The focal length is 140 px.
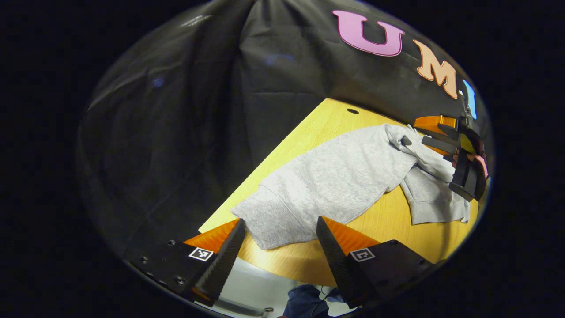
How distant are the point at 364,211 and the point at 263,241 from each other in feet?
0.458

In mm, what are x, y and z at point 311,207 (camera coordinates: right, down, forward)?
(36, 63, 164)

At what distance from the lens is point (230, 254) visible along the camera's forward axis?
0.084 metres

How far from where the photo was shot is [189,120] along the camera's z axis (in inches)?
13.11

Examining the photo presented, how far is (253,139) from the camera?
72.5cm

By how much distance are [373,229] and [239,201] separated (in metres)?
0.190

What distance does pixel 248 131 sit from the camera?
69.2 centimetres

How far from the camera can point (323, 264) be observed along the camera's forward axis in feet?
0.364

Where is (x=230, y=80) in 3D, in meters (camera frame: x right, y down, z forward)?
(-0.204, -0.362, 0.439)

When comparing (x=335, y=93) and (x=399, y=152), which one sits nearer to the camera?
(x=399, y=152)

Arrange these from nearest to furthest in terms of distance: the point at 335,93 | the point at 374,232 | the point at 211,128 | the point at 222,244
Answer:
1. the point at 222,244
2. the point at 374,232
3. the point at 211,128
4. the point at 335,93

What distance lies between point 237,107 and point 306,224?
583 mm

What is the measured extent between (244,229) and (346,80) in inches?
26.92

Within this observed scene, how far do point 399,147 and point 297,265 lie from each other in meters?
0.348

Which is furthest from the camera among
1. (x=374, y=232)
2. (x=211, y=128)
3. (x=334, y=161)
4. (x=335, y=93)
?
(x=335, y=93)

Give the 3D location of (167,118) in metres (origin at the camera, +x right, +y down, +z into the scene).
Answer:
(-0.288, -0.124, 0.250)

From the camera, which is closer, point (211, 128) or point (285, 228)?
point (285, 228)

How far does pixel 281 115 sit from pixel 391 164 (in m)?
0.535

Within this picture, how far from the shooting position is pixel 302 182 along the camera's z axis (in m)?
0.195

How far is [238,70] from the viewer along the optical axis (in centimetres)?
45.3

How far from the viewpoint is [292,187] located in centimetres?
18.4

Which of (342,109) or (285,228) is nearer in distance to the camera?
(285,228)

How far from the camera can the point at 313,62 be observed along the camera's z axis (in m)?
0.454
